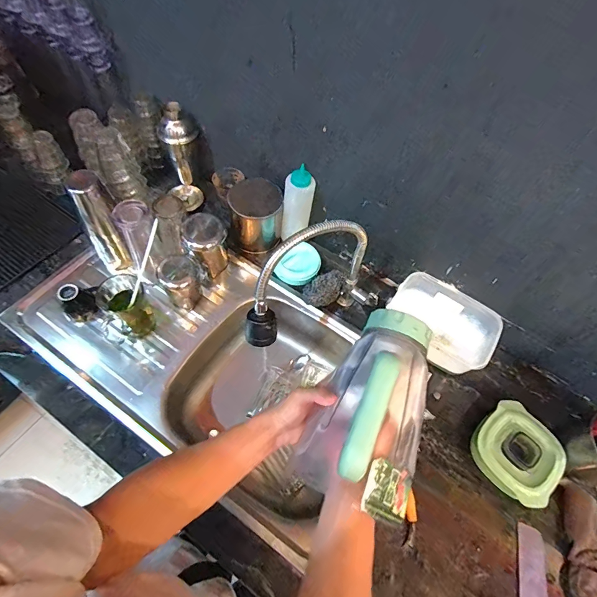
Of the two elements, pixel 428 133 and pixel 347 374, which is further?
pixel 428 133

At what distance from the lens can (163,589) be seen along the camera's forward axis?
37.8 cm

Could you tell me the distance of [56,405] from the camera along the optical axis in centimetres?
61.9

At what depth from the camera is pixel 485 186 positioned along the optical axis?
53.3cm

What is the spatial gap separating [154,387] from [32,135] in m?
0.567

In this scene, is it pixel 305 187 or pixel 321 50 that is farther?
pixel 305 187

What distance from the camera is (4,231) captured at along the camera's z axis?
2.862 feet

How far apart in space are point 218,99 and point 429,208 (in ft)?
1.619

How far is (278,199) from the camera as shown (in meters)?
0.763

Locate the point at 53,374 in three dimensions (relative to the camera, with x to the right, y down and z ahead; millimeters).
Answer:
(-446, 137, 653)

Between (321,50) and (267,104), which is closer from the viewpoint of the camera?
(321,50)

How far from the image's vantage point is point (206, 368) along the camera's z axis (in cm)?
76.9

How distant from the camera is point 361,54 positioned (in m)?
0.529

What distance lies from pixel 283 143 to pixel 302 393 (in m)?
0.500

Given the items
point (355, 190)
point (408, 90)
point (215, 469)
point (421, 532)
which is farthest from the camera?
point (355, 190)

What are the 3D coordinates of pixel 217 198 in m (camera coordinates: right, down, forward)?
(-0.201, -0.249, 0.898)

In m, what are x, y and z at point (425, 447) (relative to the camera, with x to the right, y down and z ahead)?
(0.227, 0.267, 0.645)

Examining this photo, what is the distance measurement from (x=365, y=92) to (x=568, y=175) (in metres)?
0.306

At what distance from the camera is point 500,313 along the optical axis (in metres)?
0.684

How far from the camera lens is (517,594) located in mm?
545

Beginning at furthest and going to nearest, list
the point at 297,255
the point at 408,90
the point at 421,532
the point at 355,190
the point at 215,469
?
1. the point at 297,255
2. the point at 355,190
3. the point at 421,532
4. the point at 408,90
5. the point at 215,469

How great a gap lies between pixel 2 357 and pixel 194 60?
26.37 inches

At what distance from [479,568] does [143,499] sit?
51.7 cm
